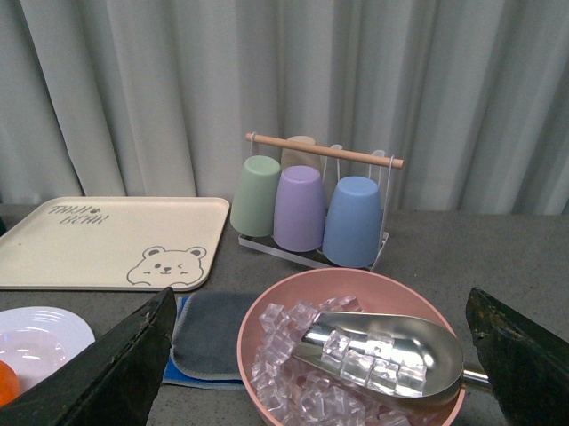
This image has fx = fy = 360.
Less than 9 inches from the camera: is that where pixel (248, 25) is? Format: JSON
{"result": false}

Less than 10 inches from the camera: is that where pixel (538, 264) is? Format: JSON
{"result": false}

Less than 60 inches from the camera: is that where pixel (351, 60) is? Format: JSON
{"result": true}

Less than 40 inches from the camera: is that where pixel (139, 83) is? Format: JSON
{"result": true}

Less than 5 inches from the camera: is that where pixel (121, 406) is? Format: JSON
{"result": true}

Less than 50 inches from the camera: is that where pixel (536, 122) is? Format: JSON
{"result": true}

